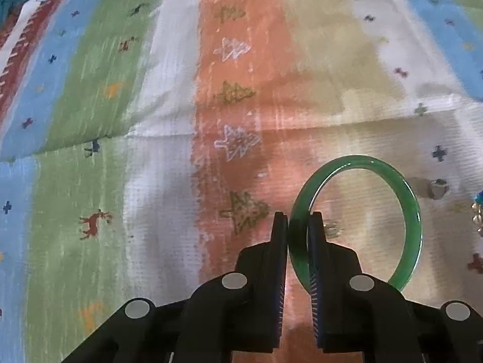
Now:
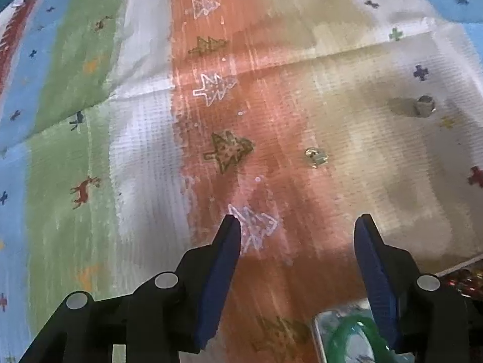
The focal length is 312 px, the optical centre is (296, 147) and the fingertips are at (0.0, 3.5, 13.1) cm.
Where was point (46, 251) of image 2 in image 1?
[47, 276]
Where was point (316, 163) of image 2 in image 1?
[329, 237]
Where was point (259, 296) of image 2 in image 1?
[261, 357]
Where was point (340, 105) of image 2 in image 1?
[359, 180]
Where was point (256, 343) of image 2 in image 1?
out of view
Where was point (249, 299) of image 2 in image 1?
[251, 359]
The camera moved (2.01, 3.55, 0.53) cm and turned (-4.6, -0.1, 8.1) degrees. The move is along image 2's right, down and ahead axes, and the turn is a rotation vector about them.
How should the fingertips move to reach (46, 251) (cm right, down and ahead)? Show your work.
Match in image 1: (47, 276)
Lens distortion: too large to triangulate
Estimated depth ≈ 20.0 cm
Right of the camera ≈ -22.5 cm
Down from the camera ≈ 9.3 cm
From the fingertips = (right, down, depth) - fingertips = (-22.5, 9.3, 20.0) - (0.0, 3.5, 13.1) = (-22.5, 5.8, 6.9) cm
Between the fingers? no
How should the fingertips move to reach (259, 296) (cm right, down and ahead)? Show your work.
Match in image 1: (261, 357)
Lens distortion: too large to triangulate
Estimated depth ≈ 19.2 cm
Right of the camera ≈ -2.5 cm
Down from the camera ≈ 10.1 cm
From the fingertips = (right, down, depth) - fingertips = (-2.5, 10.1, 19.2) - (0.0, 3.5, 13.1) = (-2.5, 6.6, 6.1) cm
Between the fingers? no
